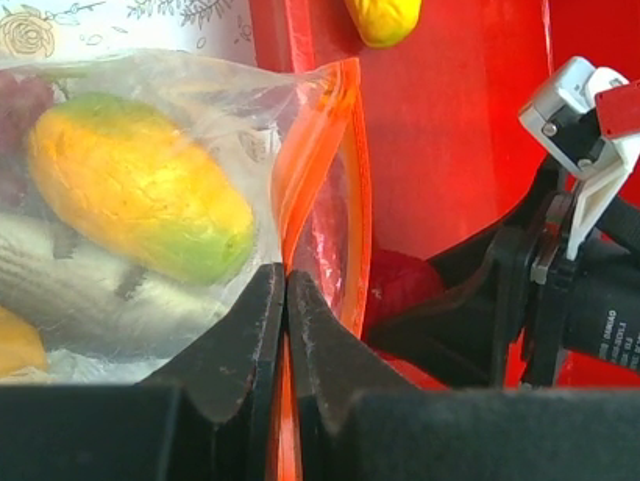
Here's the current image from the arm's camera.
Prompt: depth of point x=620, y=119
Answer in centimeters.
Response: around 23.6cm

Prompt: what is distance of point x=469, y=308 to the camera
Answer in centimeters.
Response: around 29.9cm

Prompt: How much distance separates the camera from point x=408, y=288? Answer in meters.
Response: around 0.353m

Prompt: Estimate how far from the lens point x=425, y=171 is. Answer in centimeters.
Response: around 43.0cm

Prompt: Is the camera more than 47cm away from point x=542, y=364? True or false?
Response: false

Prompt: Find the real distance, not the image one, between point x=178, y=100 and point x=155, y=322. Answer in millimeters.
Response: around 102mm

